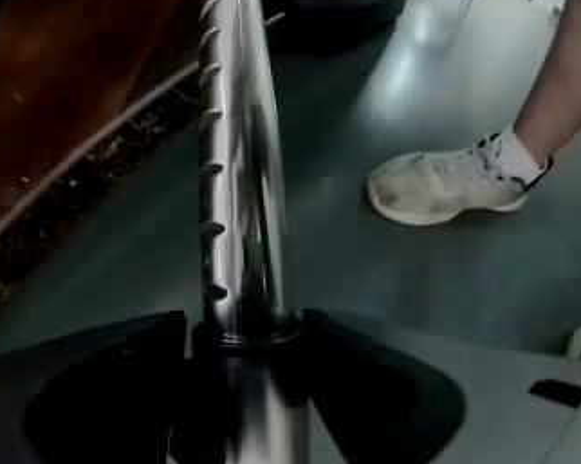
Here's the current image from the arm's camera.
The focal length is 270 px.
(1) Looking at this photo, is the spot at pixel (368, 221) farther from the camera than the spot at pixel (87, 24)?
Solution: Yes.
(2) closer to camera: the spot at pixel (387, 136) or the spot at pixel (89, 98)?
Solution: The spot at pixel (89, 98).
(3) Distance of the spot at pixel (361, 273) from the lens? I need it in metres.
Solution: ~0.370m.
(4) How much distance separates the camera from the spot at pixel (309, 188)? I need it in metres.
Solution: ~0.409m.
(5) depth from camera for the spot at pixel (18, 271)
I need it in metres.
Solution: ~0.269m.
